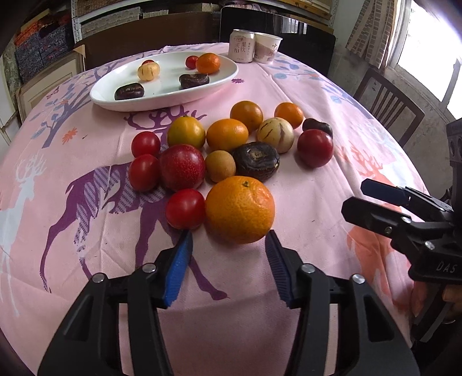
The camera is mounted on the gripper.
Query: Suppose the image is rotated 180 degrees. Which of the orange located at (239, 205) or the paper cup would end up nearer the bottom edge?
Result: the paper cup
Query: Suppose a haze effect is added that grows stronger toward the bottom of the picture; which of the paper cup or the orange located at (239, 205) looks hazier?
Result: the orange
